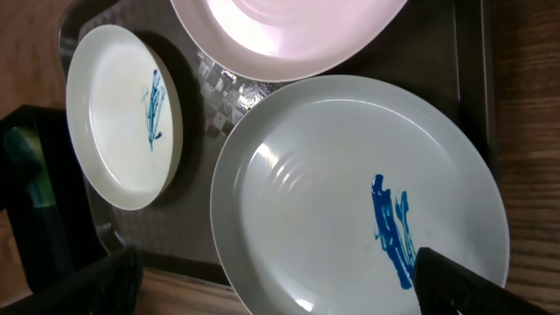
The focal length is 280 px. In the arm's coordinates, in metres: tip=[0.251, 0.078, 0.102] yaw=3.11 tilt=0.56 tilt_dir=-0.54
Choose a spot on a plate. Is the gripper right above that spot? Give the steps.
Plate: at (353, 182)
Spot straight below the gripper: (355, 186)
Gap right in the picture ≈ -0.001 m
Gap up in the picture ≈ 0.003 m
Picture right, in the arm's axes = (cos(yaw), sin(yaw)) = (cos(3.11), sin(3.11)) = (-1.000, 0.032)
Picture up, in the arm's axes = (-sin(yaw), cos(yaw)) = (-0.032, -1.000)
Move = gap right × picture right + gap up × picture up = -0.001 × (-1.000, 0.032) + 0.003 × (-0.032, -1.000) = (0.001, -0.003) m
Target = tip + move = (0.251, 0.078) + (0.001, -0.003) = (0.252, 0.075) m
Length of the move = √(0.001² + (-0.003)²) = 0.003 m
Lined up (within 0.02 m)? 0.003 < 0.02, so yes
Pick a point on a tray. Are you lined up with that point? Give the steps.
Tray: at (429, 55)
Spot straight below the gripper: (355, 186)
Gap right in the picture ≈ 0.036 m
Gap up in the picture ≈ 0.080 m
Picture right, in the arm's axes = (cos(yaw), sin(yaw)) = (cos(3.11), sin(3.11)) = (-1.000, 0.032)
Picture up, in the arm's axes = (-sin(yaw), cos(yaw)) = (-0.032, -1.000)
Move = gap right × picture right + gap up × picture up = 0.036 × (-1.000, 0.032) + 0.080 × (-0.032, -1.000) = (-0.039, -0.079) m
Target = tip + move = (0.251, 0.078) + (-0.039, -0.079) = (0.212, -0.001) m
Length of the move = √((-0.039)² + (-0.079)²) = 0.088 m
Lined up (within 0.02 m)? 0.088 ≥ 0.02, so no
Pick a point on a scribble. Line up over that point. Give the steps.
Scribble: at (401, 253)
Spot straight below the gripper: (355, 186)
Gap right in the picture ≈ 0.031 m
Gap up in the picture ≈ -0.038 m
Picture right, in the arm's axes = (cos(yaw), sin(yaw)) = (cos(3.11), sin(3.11)) = (-1.000, 0.032)
Picture up, in the arm's axes = (-sin(yaw), cos(yaw)) = (-0.032, -1.000)
Move = gap right × picture right + gap up × picture up = 0.031 × (-1.000, 0.032) + (-0.038) × (-0.032, -1.000) = (-0.030, 0.039) m
Target = tip + move = (0.251, 0.078) + (-0.030, 0.039) = (0.221, 0.117) m
Length of the move = √((-0.030)² + 0.039²) = 0.049 m
Lined up to begin with (within 0.02 m)? 0.049 ≥ 0.02, so no
